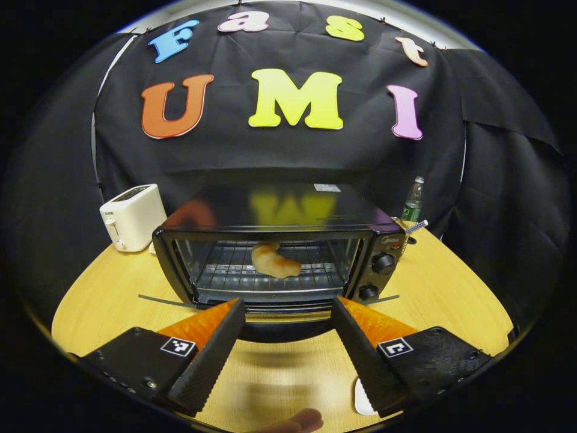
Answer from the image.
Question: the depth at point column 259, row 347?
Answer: roughly 8.5in

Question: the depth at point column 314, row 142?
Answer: roughly 23.7in

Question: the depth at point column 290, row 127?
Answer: roughly 22.6in

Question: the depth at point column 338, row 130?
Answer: roughly 23.1in

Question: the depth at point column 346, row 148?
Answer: roughly 24.2in

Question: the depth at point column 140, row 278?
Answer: roughly 12.4in

